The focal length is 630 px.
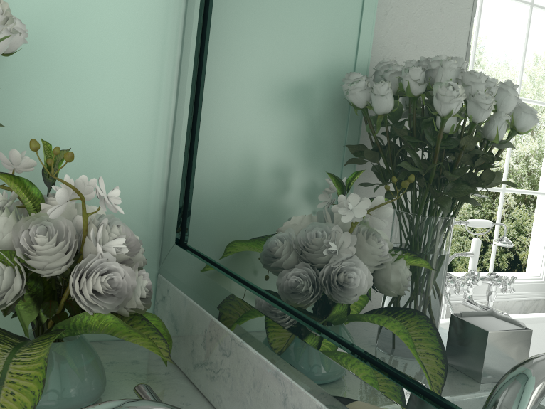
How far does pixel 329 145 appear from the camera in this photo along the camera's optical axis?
768 mm

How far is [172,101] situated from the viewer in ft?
4.01

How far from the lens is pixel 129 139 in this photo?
3.92ft

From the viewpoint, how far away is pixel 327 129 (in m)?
0.77

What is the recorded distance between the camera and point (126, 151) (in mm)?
1197

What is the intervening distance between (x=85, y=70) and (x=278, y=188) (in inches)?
19.2

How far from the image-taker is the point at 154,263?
1258 mm

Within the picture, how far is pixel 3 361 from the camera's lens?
32.1 inches

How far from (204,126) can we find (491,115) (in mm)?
660

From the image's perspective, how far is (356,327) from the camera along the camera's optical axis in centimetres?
70

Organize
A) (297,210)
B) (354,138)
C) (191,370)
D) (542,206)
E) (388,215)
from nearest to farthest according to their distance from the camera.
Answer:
1. (542,206)
2. (388,215)
3. (354,138)
4. (297,210)
5. (191,370)

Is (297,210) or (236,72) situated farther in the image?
(236,72)

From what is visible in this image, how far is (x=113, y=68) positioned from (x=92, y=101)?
72 mm

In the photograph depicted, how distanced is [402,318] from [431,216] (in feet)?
0.36

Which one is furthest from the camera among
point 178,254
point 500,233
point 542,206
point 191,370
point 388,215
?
point 178,254

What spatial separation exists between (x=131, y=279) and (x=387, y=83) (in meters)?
0.46

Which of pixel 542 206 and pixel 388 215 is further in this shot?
pixel 388 215

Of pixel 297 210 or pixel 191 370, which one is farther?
pixel 191 370

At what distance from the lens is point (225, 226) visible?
102 centimetres

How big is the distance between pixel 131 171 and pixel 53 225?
34 centimetres

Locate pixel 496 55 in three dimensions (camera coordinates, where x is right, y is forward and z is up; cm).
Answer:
(20, 54, 13)

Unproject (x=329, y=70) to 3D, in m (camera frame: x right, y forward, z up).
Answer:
(0.07, 0.78, 0.17)

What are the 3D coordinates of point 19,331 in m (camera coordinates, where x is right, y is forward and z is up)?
(-0.46, 1.16, -0.23)
